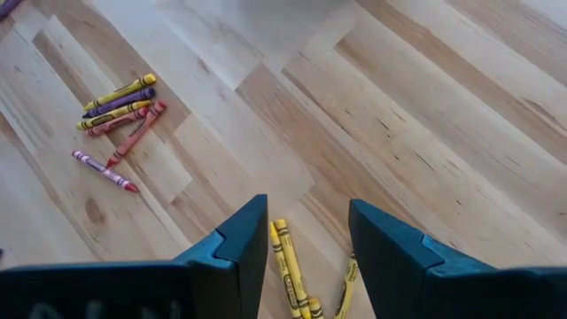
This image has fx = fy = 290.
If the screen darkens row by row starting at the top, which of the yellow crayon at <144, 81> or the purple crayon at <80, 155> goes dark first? the yellow crayon
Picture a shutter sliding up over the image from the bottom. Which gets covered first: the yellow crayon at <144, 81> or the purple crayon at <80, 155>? the purple crayon
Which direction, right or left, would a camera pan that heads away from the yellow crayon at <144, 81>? right
